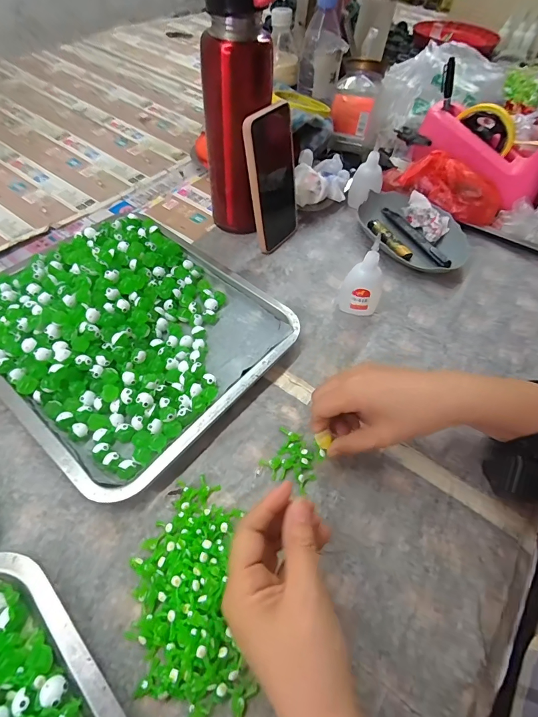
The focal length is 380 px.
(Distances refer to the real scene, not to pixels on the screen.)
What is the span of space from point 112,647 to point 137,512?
85 mm

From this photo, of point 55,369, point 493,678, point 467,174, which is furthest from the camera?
point 467,174

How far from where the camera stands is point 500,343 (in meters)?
0.424

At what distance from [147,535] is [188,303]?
23.6 cm

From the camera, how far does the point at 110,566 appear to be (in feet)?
0.950

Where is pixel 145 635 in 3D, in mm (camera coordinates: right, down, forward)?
(-83, 185, 262)

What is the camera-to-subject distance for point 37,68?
773 mm

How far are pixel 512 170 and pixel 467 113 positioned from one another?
0.345 ft

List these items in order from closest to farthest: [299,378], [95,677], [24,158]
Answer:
[95,677], [299,378], [24,158]

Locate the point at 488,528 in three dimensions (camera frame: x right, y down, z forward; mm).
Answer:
(181, 138, 317)

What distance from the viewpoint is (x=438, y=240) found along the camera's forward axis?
51.2 cm

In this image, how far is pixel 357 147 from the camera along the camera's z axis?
599 mm

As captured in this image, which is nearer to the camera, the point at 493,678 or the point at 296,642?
the point at 296,642

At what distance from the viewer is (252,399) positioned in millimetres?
375

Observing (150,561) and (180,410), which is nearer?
(150,561)

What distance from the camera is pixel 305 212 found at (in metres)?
0.535

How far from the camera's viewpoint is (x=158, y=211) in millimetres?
541

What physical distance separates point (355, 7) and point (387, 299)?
0.896 metres

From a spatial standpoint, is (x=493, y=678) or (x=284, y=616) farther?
(x=493, y=678)

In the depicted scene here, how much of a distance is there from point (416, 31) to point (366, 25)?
38.9 centimetres

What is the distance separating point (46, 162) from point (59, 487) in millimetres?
536

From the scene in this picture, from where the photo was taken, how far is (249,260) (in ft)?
1.595

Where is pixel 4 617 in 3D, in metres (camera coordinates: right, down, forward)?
(-0.176, 0.171, 0.260)
